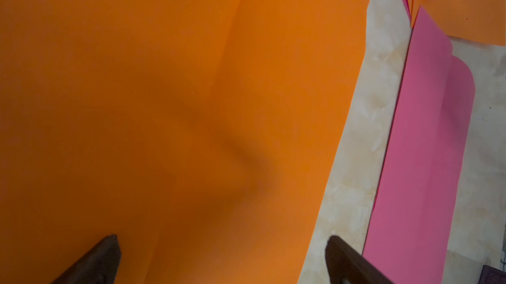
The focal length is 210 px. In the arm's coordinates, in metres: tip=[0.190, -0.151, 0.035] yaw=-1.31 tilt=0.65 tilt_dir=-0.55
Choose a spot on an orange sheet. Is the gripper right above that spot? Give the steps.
Orange sheet: at (137, 87)
Spot straight below the gripper: (204, 230)
Error right in the image ~ -0.031 m
Error up in the image ~ 0.068 m
Image right, in the arm's axes = (cos(yaw), sin(yaw)) = (cos(-1.31), sin(-1.31)) = (0.258, -0.966)
Image up, in the arm's axes = (-sin(yaw), cos(yaw)) = (0.966, 0.258)
Move = error right * image right + error up * image up = -0.031 * (0.258, -0.966) + 0.068 * (0.966, 0.258) = (0.058, 0.047) m
New position = tip + move = (0.190, -0.151) + (0.058, 0.047) = (0.248, -0.104) m
Length of the move = sqrt(0.058**2 + 0.047**2) = 0.075 m
Lined up (within 0.02 m)? 0.075 >= 0.02, so no
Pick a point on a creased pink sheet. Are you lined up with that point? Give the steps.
Creased pink sheet: at (409, 226)
Spot straight below the gripper: (204, 230)
Error right in the image ~ 0.242 m
Error up in the image ~ -0.053 m
Image right, in the arm's axes = (cos(yaw), sin(yaw)) = (cos(-1.31), sin(-1.31)) = (0.258, -0.966)
Image up, in the arm's axes = (-sin(yaw), cos(yaw)) = (0.966, 0.258)
Move = error right * image right + error up * image up = 0.242 * (0.258, -0.966) + (-0.053) * (0.966, 0.258) = (0.011, -0.247) m
New position = tip + move = (0.190, -0.151) + (0.011, -0.247) = (0.201, -0.398) m
Length of the move = sqrt(0.011**2 + (-0.247)**2) = 0.247 m
Lined up (within 0.02 m)? 0.247 >= 0.02, so no
